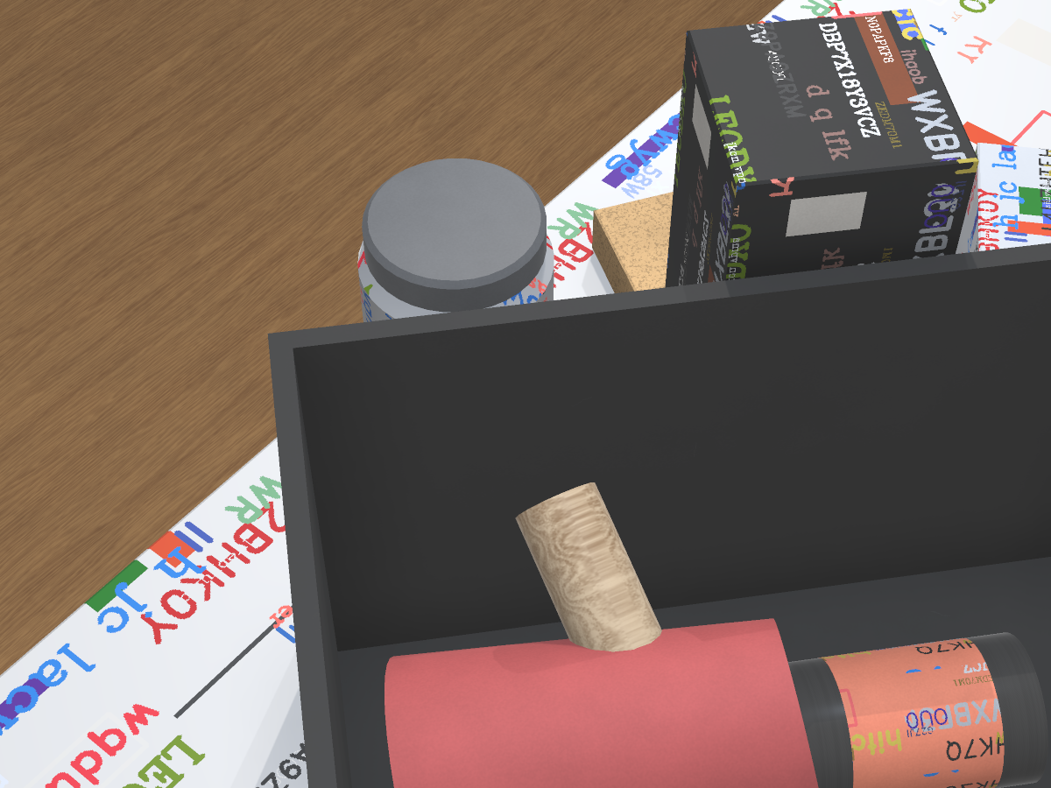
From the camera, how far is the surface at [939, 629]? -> 0.677m
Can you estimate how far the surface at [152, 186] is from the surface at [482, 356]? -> 1.647m
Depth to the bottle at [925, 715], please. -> 0.598m
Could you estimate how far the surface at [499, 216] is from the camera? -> 0.613m
